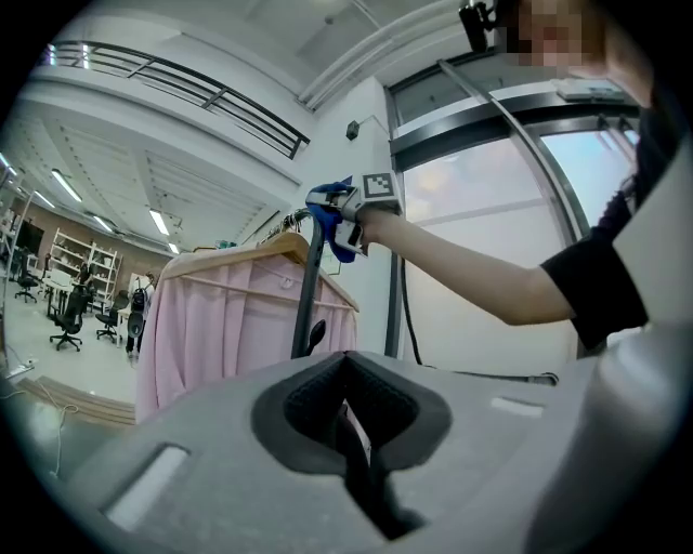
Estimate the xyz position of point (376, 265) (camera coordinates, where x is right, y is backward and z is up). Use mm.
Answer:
(150, -825, 51)

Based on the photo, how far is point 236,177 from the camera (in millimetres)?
1224

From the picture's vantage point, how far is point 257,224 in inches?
89.83

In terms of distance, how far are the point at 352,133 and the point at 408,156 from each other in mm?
497

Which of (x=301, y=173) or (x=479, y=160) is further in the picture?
(x=301, y=173)

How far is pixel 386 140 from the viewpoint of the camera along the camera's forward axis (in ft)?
3.732

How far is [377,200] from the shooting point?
258mm

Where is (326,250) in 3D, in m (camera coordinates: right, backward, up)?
(-0.119, -0.940, 0.146)

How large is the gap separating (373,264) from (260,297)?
592mm

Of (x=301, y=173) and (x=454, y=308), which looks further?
(x=301, y=173)

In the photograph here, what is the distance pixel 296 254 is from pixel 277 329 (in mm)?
173

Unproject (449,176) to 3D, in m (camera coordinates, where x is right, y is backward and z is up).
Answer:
(0.724, -0.936, 0.696)

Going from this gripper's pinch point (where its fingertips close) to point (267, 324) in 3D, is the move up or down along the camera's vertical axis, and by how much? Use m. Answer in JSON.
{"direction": "down", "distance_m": 0.049}

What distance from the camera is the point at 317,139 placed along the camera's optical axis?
5.976 ft

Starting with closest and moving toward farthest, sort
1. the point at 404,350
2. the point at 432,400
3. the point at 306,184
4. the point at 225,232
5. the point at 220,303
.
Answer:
the point at 432,400 < the point at 220,303 < the point at 404,350 < the point at 306,184 < the point at 225,232

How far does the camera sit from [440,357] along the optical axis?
72.2cm

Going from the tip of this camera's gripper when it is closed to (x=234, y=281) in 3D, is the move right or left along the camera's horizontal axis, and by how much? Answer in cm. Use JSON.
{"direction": "left", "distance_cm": 21.7}

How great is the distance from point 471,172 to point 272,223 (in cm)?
215.0

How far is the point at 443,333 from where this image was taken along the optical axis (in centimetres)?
75.1

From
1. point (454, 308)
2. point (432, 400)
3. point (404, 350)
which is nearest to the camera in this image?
point (432, 400)

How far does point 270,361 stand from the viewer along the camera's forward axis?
0.999 ft

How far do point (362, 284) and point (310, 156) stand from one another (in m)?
1.904

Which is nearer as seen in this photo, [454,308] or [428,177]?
[454,308]

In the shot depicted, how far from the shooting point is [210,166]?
103.7 centimetres

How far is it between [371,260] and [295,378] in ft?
2.493

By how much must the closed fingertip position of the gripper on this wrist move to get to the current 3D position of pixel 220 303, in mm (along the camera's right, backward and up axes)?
(-234, -138, 3)

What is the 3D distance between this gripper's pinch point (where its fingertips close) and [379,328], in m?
0.742
